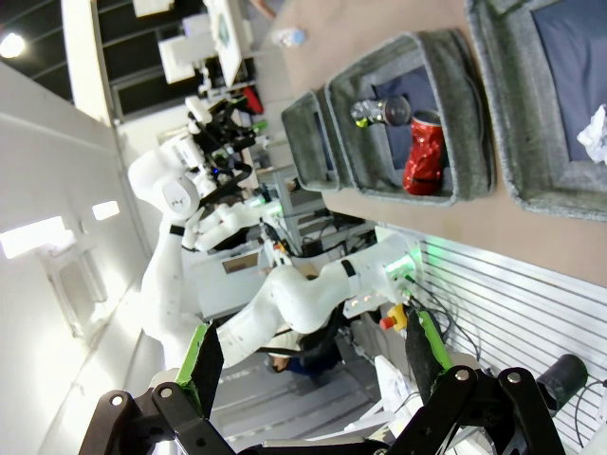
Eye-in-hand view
The actual distance between the spot at (326,160) and the spot at (464,182) is close to 59 cm.
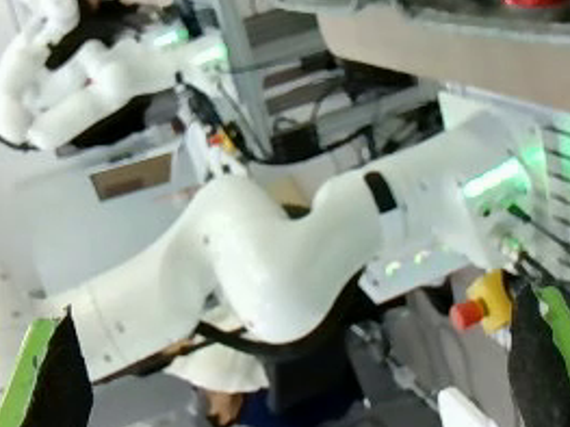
The actual distance between the spot at (44,180) and the spot at (540,206) is close to 562 cm.
